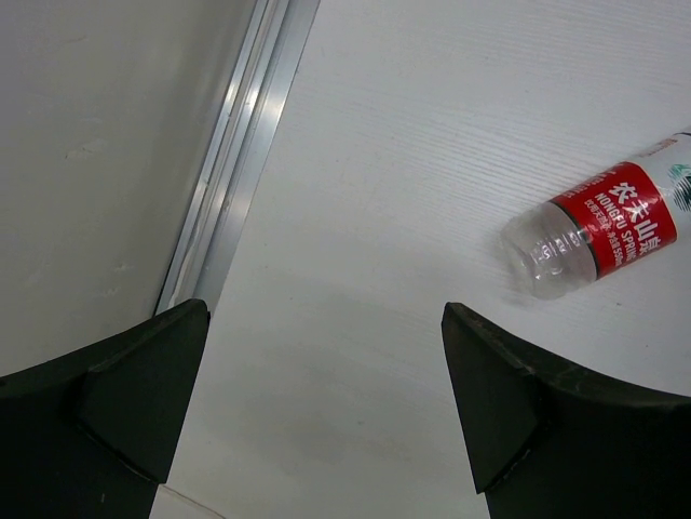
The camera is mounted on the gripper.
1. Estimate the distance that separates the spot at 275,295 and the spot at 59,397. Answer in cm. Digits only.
29.4
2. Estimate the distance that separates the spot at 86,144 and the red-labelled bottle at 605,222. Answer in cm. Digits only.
34.6
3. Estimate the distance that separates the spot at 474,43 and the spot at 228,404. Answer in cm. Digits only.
36.7
